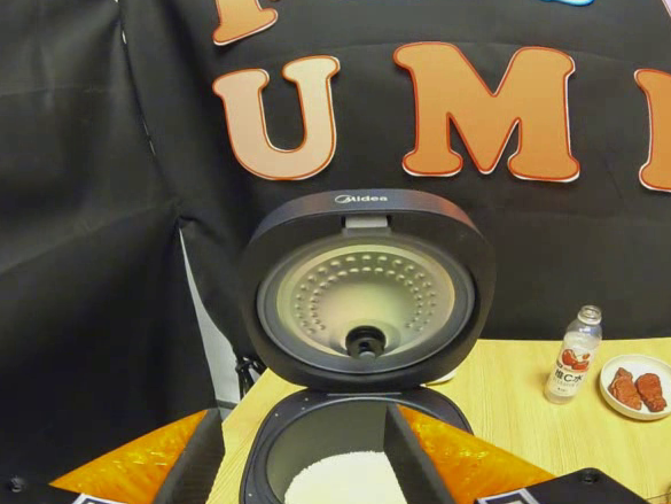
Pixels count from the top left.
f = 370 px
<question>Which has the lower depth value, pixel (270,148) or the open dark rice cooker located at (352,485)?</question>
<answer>It looks like the open dark rice cooker located at (352,485) is nearer.</answer>
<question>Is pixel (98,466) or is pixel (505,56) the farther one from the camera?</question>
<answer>Pixel (505,56) is farther.</answer>
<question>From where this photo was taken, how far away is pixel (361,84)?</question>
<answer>Somewhere near 701 mm.</answer>
